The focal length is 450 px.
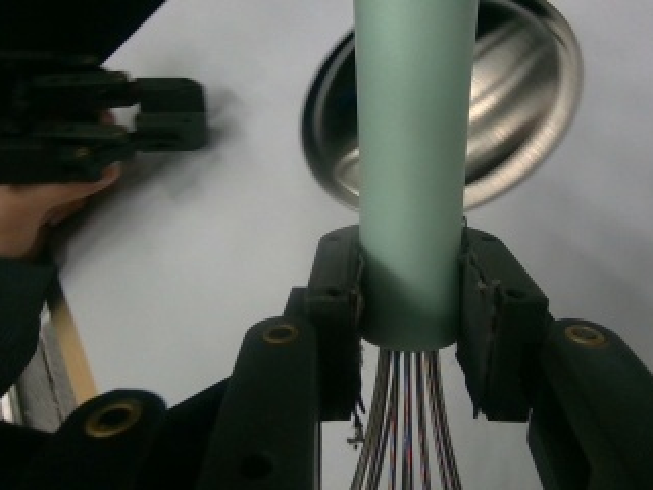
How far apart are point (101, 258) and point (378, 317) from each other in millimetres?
262

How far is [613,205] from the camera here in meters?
0.169

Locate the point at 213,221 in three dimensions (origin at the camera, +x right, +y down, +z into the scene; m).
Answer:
(-0.066, -0.014, 0.268)

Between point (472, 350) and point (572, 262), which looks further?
point (572, 262)

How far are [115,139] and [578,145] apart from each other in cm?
22.9

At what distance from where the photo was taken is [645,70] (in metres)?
0.181

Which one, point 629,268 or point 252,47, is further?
point 252,47

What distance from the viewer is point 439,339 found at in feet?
0.307

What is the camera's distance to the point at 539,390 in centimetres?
7.0

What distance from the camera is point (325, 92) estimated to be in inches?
10.14

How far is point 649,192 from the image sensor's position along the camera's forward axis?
0.537 ft

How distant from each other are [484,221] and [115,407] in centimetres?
16.6

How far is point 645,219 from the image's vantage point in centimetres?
16.1

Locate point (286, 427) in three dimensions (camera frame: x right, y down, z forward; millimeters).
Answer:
(-5, 22, 54)

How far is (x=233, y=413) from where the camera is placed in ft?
0.185

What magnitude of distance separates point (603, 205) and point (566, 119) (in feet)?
0.141

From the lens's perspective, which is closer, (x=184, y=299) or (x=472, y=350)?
(x=472, y=350)

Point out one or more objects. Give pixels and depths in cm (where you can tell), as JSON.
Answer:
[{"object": "handle", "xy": [411, 184], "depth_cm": 8.6}, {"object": "wires", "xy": [400, 429]}]
